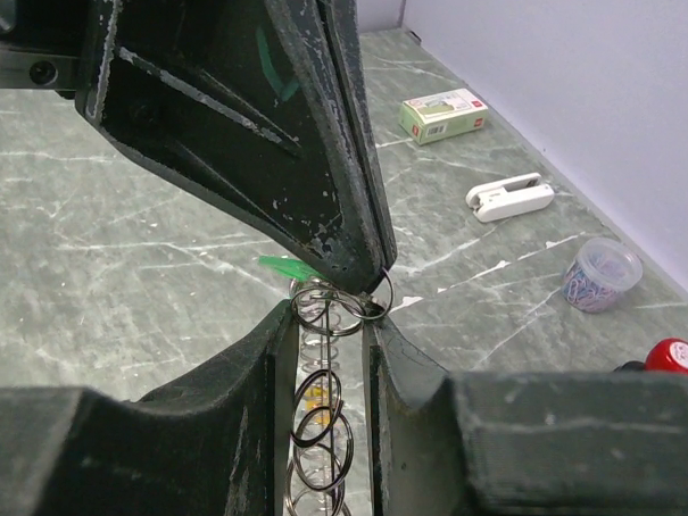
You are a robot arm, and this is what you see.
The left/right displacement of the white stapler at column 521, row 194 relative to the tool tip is 0.20 m right.
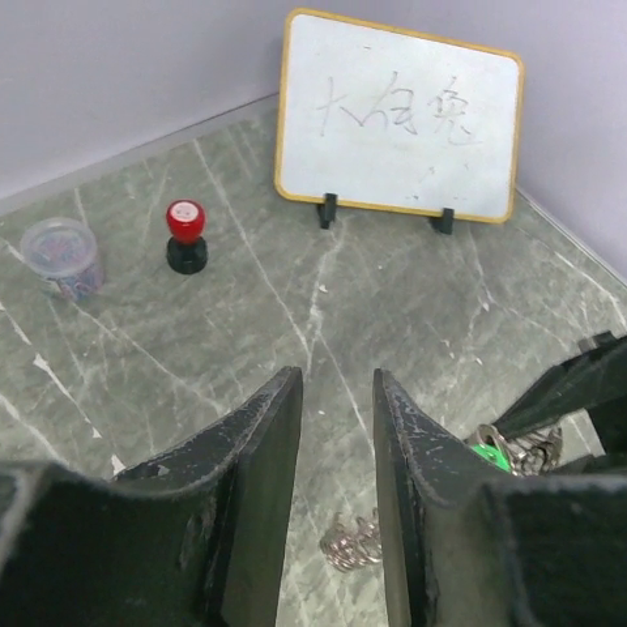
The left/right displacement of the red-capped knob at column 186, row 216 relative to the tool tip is 0.16 m left.
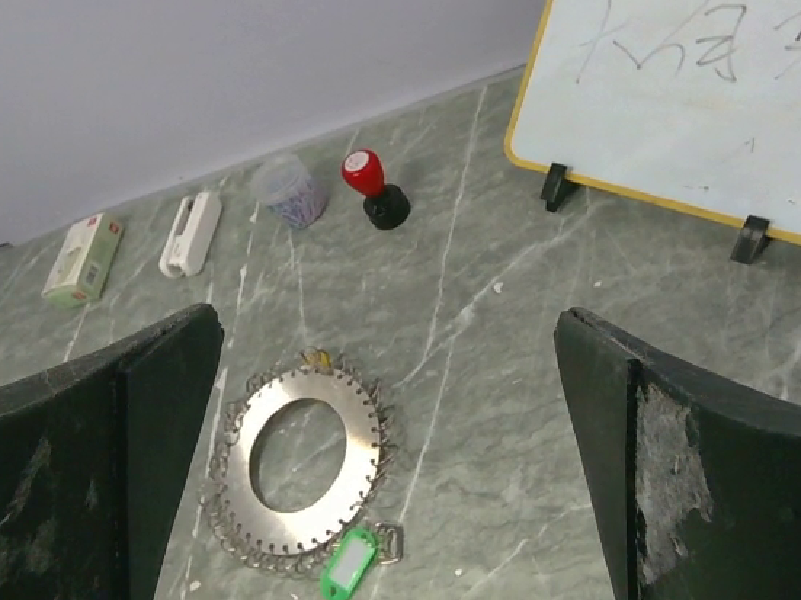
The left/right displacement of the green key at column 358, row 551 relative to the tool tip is 0.03 m left.
